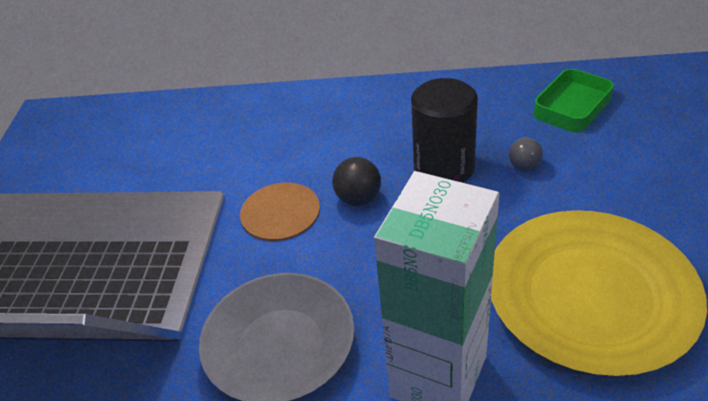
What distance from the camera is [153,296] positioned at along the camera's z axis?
0.70 metres

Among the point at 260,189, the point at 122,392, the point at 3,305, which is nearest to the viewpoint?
the point at 122,392

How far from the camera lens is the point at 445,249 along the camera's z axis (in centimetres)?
44.9

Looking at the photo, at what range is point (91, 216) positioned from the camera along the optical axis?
0.80m

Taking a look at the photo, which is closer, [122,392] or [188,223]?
[122,392]

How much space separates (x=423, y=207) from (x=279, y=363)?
25.2 cm

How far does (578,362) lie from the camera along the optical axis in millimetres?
601

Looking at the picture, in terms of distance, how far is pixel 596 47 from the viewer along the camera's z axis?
2557 millimetres

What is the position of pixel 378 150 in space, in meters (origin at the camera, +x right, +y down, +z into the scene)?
(0.031, -0.064, 0.863)

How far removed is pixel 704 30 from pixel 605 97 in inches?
80.96

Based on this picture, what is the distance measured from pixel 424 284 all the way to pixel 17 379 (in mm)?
436

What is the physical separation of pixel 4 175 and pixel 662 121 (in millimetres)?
856

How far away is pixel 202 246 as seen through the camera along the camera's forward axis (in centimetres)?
75.1

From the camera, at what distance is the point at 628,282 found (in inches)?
26.49

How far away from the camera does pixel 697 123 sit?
0.84 metres

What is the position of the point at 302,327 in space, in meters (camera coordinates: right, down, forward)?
(-0.051, 0.126, 0.670)

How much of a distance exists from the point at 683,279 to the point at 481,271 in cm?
28.0

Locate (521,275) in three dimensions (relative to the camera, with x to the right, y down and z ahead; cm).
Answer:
(17.0, 7.6, 68.6)

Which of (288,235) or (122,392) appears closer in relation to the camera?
(122,392)

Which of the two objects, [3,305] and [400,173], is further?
[400,173]

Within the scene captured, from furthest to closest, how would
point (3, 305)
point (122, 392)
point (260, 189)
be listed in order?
point (260, 189), point (3, 305), point (122, 392)

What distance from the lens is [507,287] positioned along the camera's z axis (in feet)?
2.20

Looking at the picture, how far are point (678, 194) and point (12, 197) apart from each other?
79.6cm
